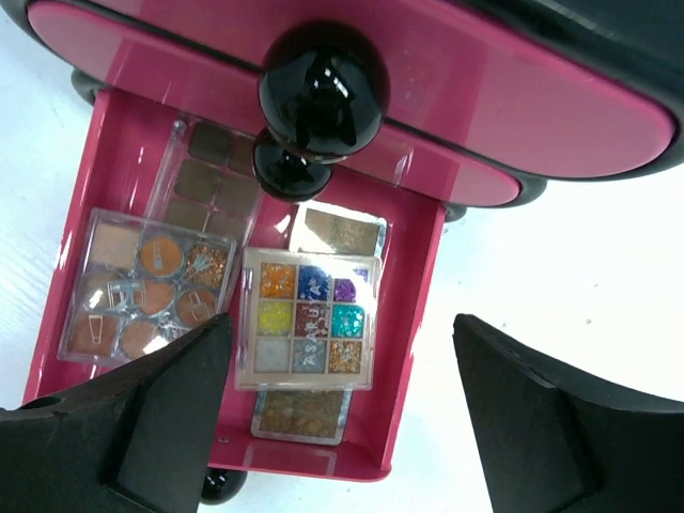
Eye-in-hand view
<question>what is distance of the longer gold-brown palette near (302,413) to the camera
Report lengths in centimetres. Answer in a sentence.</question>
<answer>The longer gold-brown palette near (302,413) sits 22.5 centimetres from the camera.</answer>
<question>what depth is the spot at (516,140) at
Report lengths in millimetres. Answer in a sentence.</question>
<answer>The camera sees the spot at (516,140) at a depth of 121 millimetres.</answer>
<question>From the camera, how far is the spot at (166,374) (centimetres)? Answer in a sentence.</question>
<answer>In this image, the depth of the spot at (166,374) is roughly 9.4 centimetres.</answer>
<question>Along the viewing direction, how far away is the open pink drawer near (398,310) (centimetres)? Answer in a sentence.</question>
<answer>Seen from the camera, the open pink drawer near (398,310) lies at a depth of 23.8 centimetres.</answer>
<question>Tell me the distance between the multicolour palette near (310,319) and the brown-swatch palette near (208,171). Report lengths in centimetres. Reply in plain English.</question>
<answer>Straight-line distance, the multicolour palette near (310,319) to the brown-swatch palette near (208,171): 9.4 centimetres.</answer>
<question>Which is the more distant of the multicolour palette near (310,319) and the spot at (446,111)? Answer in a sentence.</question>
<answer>For the multicolour palette near (310,319) versus the spot at (446,111), the deeper object is the multicolour palette near (310,319).</answer>
